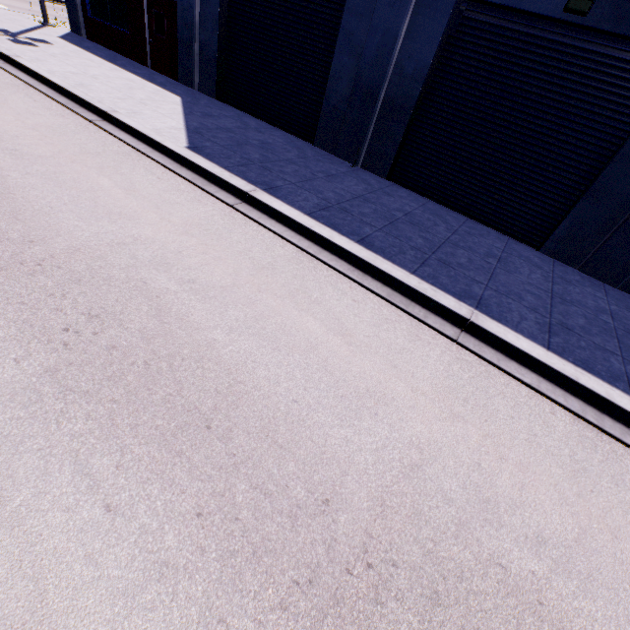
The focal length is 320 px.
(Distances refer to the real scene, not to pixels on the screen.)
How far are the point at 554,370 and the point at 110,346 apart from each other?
6014mm

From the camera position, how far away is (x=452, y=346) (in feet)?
16.3

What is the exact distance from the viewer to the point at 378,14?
8391 mm

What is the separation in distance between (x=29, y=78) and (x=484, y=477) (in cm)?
1457

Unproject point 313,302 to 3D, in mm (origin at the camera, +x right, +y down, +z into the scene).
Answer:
(-23, -191, 4891)

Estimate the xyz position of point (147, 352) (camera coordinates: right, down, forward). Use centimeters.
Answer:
(-185, 42, 347)

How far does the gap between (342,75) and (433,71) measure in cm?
273

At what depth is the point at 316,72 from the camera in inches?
411

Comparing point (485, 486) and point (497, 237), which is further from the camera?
point (497, 237)

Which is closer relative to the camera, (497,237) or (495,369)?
(495,369)

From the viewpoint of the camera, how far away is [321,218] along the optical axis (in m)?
6.67

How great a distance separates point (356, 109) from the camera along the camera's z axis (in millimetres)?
9711

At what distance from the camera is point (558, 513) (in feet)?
10.8

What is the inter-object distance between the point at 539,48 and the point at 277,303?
29.1ft

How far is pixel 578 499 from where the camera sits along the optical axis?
11.4ft

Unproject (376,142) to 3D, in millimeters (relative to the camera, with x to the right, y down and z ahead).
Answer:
(1953, -5484, 10000)

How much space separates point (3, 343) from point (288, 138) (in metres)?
10.3

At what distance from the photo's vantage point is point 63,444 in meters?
2.62

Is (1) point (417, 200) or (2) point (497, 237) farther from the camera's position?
(1) point (417, 200)

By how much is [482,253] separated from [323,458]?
6.59 m

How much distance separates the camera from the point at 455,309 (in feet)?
17.2

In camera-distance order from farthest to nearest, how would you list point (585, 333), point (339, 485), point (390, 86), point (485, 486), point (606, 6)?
point (390, 86) > point (606, 6) > point (585, 333) > point (485, 486) > point (339, 485)

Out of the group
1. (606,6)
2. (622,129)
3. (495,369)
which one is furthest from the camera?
(622,129)
